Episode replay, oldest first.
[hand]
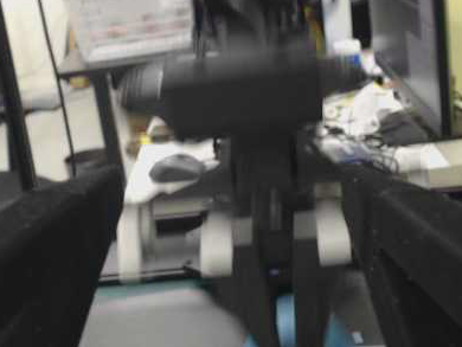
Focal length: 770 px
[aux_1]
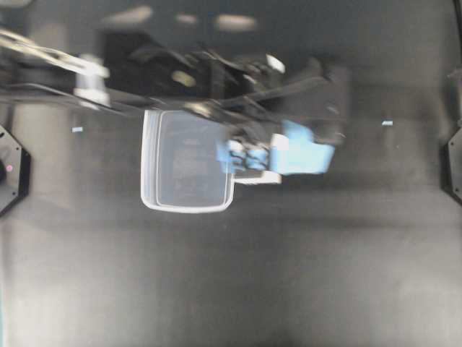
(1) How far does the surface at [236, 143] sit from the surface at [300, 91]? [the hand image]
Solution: 0.044 m
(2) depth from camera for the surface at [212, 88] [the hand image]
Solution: 0.337 m
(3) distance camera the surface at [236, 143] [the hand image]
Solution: 0.366 m
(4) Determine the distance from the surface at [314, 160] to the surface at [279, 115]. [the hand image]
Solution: 0.047 m
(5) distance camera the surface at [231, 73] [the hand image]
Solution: 0.337 m
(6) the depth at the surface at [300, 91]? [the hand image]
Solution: 0.338 m
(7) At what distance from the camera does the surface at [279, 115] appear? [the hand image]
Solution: 0.343 m
